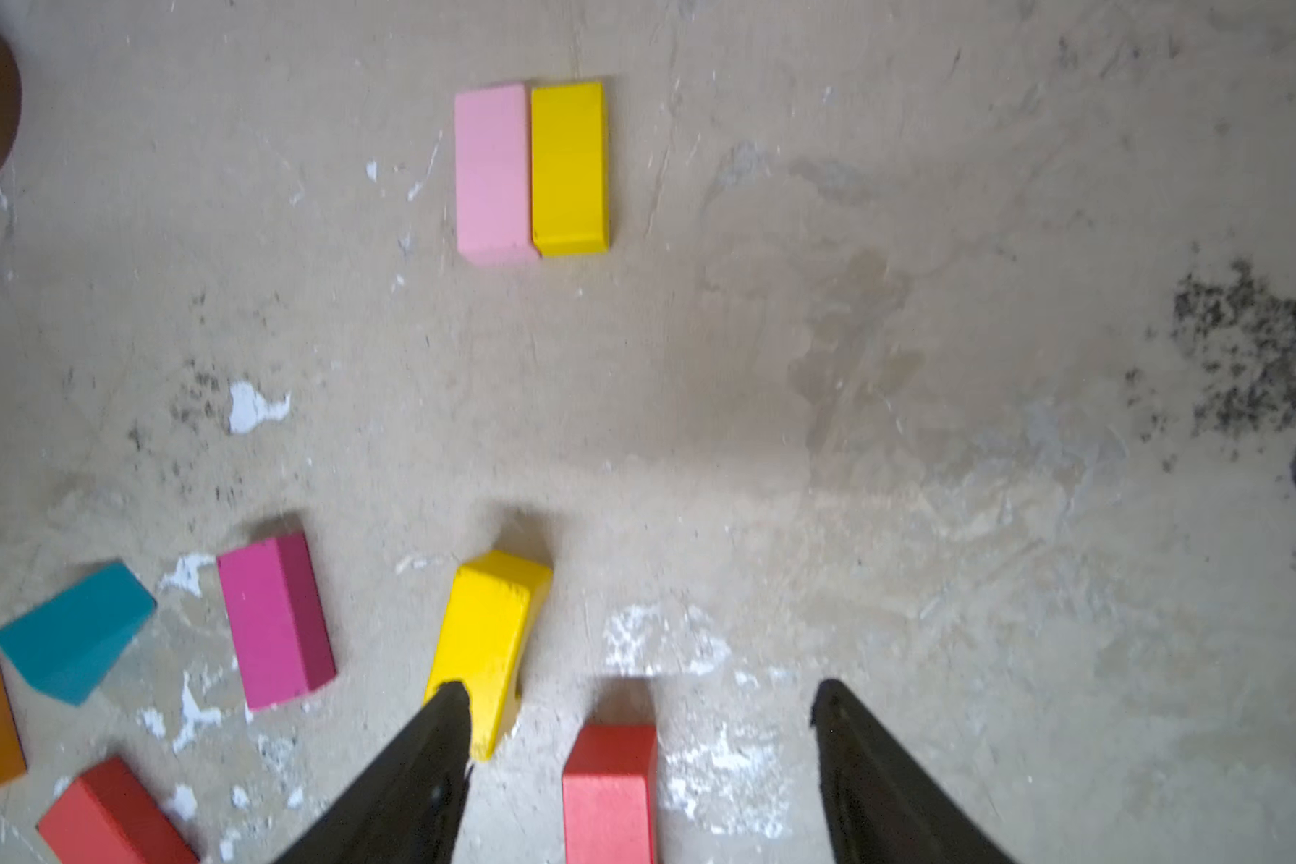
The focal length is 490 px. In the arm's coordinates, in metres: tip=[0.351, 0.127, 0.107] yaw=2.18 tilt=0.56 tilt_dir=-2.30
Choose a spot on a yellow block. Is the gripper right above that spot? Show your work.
Yellow block: at (498, 592)
Going straight down, the gripper lands at: (669, 590)
Gap right in the picture ≈ -0.057 m
Gap up in the picture ≈ 0.004 m
Picture right, in the arm's axes = (cos(yaw), sin(yaw)) = (cos(2.18), sin(2.18)) = (-0.572, 0.820)
Picture up, in the arm's axes = (-sin(yaw), cos(yaw)) = (-0.820, -0.572)
Move = gap right × picture right + gap up × picture up = -0.057 × (-0.572, 0.820) + 0.004 × (-0.820, -0.572) = (0.029, -0.049) m
New position = tip + move = (0.351, 0.127) + (0.029, -0.049) = (0.380, 0.078) m
Length of the move = √(0.029² + (-0.049)²) = 0.057 m
Lined up (within 0.02 m)? 0.057 ≥ 0.02, so no
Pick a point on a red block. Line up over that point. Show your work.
Red block: at (609, 770)
Going straight down, the gripper lands at: (669, 590)
Gap right in the picture ≈ -0.018 m
Gap up in the picture ≈ -0.051 m
Picture right, in the arm's axes = (cos(yaw), sin(yaw)) = (cos(2.18), sin(2.18)) = (-0.572, 0.820)
Picture up, in the arm's axes = (-sin(yaw), cos(yaw)) = (-0.820, -0.572)
Move = gap right × picture right + gap up × picture up = -0.018 × (-0.572, 0.820) + (-0.051) × (-0.820, -0.572) = (0.052, 0.014) m
New position = tip + move = (0.351, 0.127) + (0.052, 0.014) = (0.403, 0.141) m
Length of the move = √(0.052² + 0.014²) = 0.054 m
Lined up already (within 0.02 m)? 0.054 ≥ 0.02, so no
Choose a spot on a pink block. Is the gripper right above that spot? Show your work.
Pink block: at (267, 571)
Going straight down, the gripper lands at: (669, 590)
Gap right in the picture ≈ -0.158 m
Gap up in the picture ≈ 0.006 m
Picture right, in the arm's axes = (cos(yaw), sin(yaw)) = (cos(2.18), sin(2.18)) = (-0.572, 0.820)
Picture up, in the arm's axes = (-sin(yaw), cos(yaw)) = (-0.820, -0.572)
Move = gap right × picture right + gap up × picture up = -0.158 × (-0.572, 0.820) + 0.006 × (-0.820, -0.572) = (0.085, -0.133) m
New position = tip + move = (0.351, 0.127) + (0.085, -0.133) = (0.436, -0.006) m
Length of the move = √(0.085² + (-0.133)²) = 0.158 m
Lined up (within 0.02 m)? 0.158 ≥ 0.02, so no
